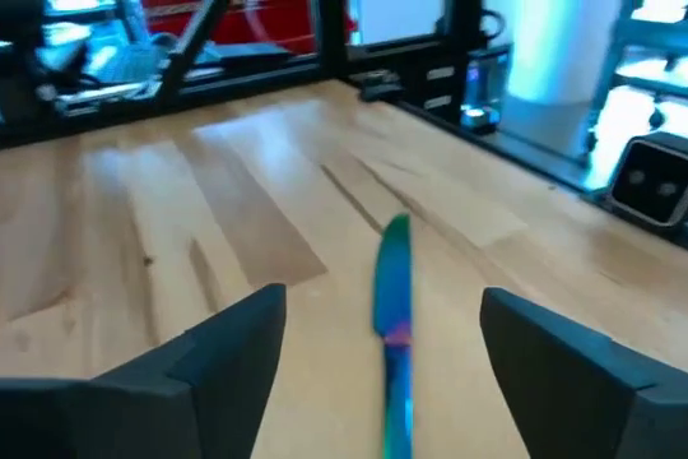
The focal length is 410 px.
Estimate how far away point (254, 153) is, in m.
0.410
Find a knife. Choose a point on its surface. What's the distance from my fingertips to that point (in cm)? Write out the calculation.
Where the fingertips would meet: pixel (386, 306), depth ≈ 11.0 cm
Knife: pixel (391, 318), depth ≈ 22.0 cm
Forward = object depth - fingertip depth = 22.0 - 11.0 = 11.0 cm
Right of the fingertips ≈ 1.3 cm
Down from the fingertips ≈ 2.6 cm
Distance = √(forward² + right² + down²) = √(11.0² + 1.3² + 2.6²) = 11.4 cm
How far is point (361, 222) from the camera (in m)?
0.298
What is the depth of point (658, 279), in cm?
23.2
